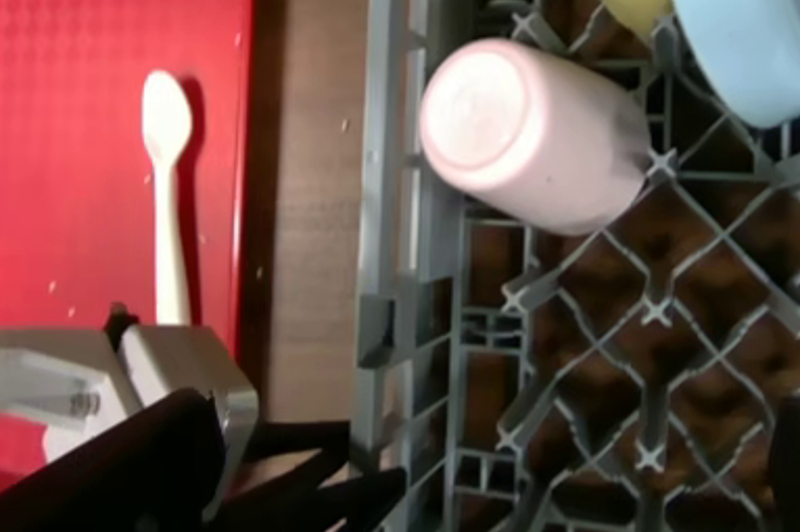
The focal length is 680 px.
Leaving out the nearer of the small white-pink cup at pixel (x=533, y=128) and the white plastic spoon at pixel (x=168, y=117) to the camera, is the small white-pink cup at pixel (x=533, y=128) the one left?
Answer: no
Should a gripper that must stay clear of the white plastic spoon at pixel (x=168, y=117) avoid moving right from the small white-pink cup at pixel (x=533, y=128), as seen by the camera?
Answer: no
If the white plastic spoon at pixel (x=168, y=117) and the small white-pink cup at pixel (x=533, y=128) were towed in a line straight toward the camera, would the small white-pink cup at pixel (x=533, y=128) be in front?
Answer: yes
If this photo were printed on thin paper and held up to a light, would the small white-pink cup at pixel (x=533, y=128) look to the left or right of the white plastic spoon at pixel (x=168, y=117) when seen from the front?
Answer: right
